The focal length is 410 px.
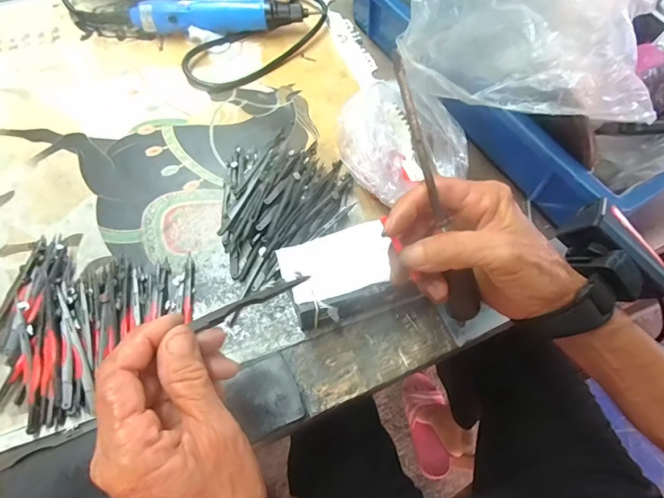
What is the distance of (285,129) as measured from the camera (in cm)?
45.8

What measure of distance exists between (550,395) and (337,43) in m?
0.49

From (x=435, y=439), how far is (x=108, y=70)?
0.84 meters

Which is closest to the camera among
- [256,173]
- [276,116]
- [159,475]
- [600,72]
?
[159,475]

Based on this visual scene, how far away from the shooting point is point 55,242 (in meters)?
0.38

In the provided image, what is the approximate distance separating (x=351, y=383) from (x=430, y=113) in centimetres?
27.3

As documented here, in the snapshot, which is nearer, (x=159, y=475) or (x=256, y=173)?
(x=159, y=475)

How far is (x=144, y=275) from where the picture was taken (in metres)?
0.37

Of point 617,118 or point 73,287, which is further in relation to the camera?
point 73,287

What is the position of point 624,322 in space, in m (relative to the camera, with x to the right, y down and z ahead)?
(0.181, 0.046, 0.244)

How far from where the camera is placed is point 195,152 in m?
0.45

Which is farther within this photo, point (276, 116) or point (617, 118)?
point (276, 116)

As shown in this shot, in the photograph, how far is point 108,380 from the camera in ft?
0.56

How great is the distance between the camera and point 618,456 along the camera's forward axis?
395mm

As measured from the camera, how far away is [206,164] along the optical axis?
440mm

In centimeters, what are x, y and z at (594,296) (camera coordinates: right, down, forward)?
(15.7, 2.9, 23.6)

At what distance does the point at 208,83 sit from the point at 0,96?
0.23 meters

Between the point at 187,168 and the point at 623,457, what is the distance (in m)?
0.54

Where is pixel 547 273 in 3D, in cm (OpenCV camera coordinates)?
(12.1, 1.4, 22.4)

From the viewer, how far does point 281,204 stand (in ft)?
1.29

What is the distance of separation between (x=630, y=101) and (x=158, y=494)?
1.244ft

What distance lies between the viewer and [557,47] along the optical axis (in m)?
0.31

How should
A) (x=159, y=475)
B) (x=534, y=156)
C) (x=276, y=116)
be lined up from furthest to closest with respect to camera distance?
1. (x=276, y=116)
2. (x=534, y=156)
3. (x=159, y=475)
